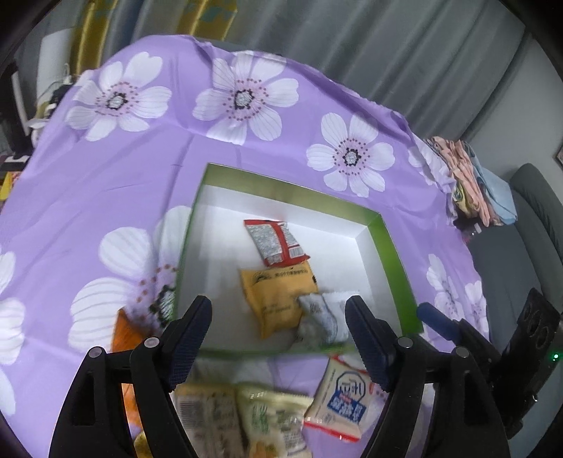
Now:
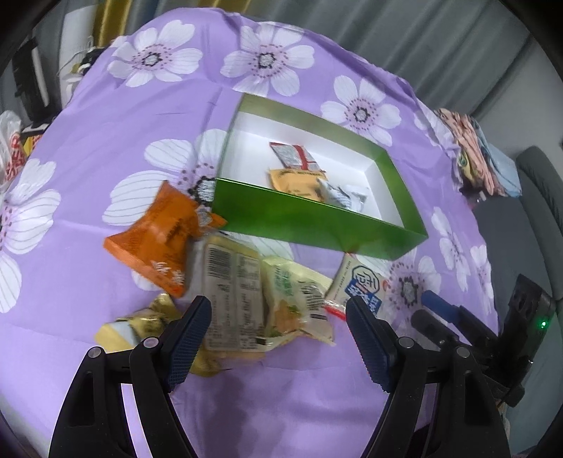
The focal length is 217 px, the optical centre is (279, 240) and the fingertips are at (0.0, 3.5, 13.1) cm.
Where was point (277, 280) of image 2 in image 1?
[253, 418]
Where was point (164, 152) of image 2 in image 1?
[119, 249]
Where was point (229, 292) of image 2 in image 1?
[206, 438]
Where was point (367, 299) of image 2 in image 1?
[350, 408]
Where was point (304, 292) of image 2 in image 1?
[282, 429]
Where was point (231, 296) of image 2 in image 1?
[208, 441]
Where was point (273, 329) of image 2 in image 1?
out of view
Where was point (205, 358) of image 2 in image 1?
out of view
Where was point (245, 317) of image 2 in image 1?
[224, 454]
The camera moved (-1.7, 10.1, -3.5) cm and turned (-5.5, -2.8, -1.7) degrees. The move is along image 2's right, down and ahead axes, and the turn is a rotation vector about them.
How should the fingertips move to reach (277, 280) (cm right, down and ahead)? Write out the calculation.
Match in image 1: (253, 418)
Lens distortion: too large to triangulate
Depth ~ 18.5 cm
Right of the camera = (x - centre x) * depth / focal length = (277 - 279) * 18.5 / 217 = -0.2 cm
Down from the camera = (y - centre y) * depth / focal length = (280 - 240) * 18.5 / 217 = 3.4 cm
Offset = (right, down, depth) - fingertips = (-0.2, 3.4, 18.5) - (0.0, 3.5, 13.1) = (-0.2, -0.1, 5.4) cm
Is that point where the fingertips would close? no
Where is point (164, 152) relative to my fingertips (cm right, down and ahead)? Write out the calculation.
Match in image 1: (119, 249)
Lens distortion: too large to triangulate
Depth ~ 23.7 cm
Right of the camera ~ -15.1 cm
Down from the camera ~ -11.5 cm
Offset = (right, down, depth) - fingertips = (-15.1, -11.5, 23.7) - (0.0, 3.5, 13.1) = (-15.1, -15.0, 10.6) cm
Is that point where the fingertips would close? no
